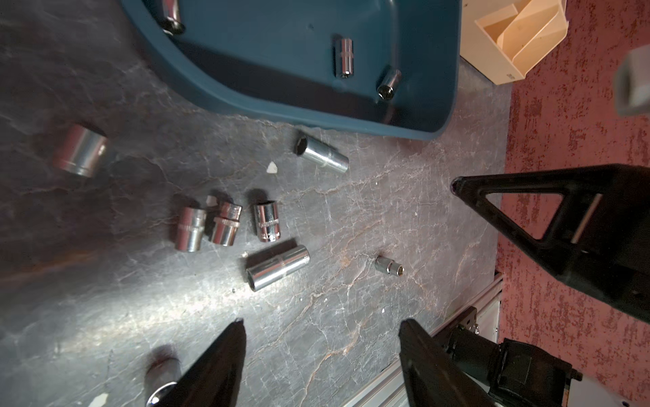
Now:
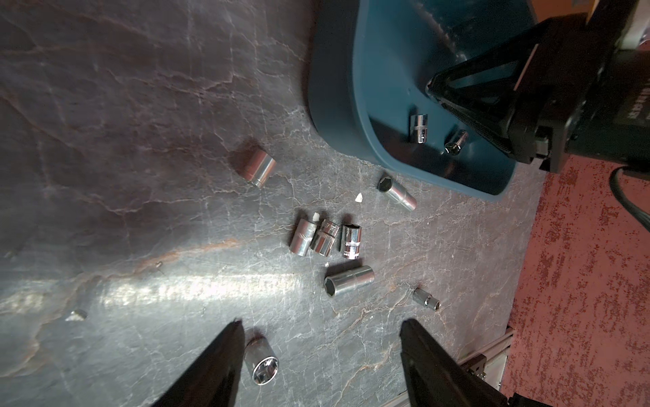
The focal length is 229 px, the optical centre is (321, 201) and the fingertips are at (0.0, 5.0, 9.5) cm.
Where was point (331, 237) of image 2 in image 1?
[233, 222]
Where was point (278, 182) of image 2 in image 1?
[135, 166]
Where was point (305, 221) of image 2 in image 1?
[190, 208]
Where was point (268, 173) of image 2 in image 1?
[102, 155]
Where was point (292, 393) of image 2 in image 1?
out of view
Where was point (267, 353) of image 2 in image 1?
[168, 380]
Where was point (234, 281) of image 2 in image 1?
[98, 303]
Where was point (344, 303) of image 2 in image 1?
[283, 293]
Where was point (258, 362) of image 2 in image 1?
[152, 395]
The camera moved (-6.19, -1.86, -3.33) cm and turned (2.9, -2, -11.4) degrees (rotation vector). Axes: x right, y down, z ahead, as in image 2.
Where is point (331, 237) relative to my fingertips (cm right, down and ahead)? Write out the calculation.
Match in image 1: (233, 222)
Lens distortion: small
Without the rotation = (233, 222) rotated by (-2.9, 2, 11.4) degrees = (238, 216)
Shift in x = 238 - 331 = -93 px
Pixels from centre = 238 - 321 = -83 px
Depth = (focal length × move right - pixels from centre × move ahead) / shift = (229 × (-6.19) - (-83) × (-3.33)) / (-93) = (-1417.51 - 276.39) / (-93) = -1693.9 / (-93) = 18.2 cm
Right of the camera ≈ 0.8 cm
Down from the camera ≈ 2.7 cm
Offset = (right, down, depth) - fingertips = (0.8, 2.7, 18.2) - (0.0, 5.0, 9.5) = (0.8, -2.3, 8.7) cm
Between the fingers? no
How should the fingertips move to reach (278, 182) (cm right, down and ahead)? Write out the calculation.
Match in image 1: (135, 166)
Lens distortion: small
Without the rotation = (135, 166) rotated by (-2.9, 2, 11.4) degrees = (159, 145)
Shift in x = 159 - 278 = -119 px
Pixels from centre = 159 - 321 = -162 px
Depth = (focal length × move right - pixels from centre × move ahead) / shift = (229 × (-6.19) - (-162) × (-3.33)) / (-119) = (-1417.51 - 539.46) / (-119) = -1956.97 / (-119) = 16.4 cm
Right of the camera = (x - centre x) × depth / focal length = (278 - 321) × 16.4 / 229 = -3.1 cm
Down from the camera = (y - centre y) × depth / focal length = (182 - 201) × 16.4 / 229 = -1.4 cm
Offset = (right, down, depth) - fingertips = (-3.1, -1.4, 16.4) - (0.0, 5.0, 9.5) = (-3.1, -6.4, 6.9) cm
Between the fingers? no
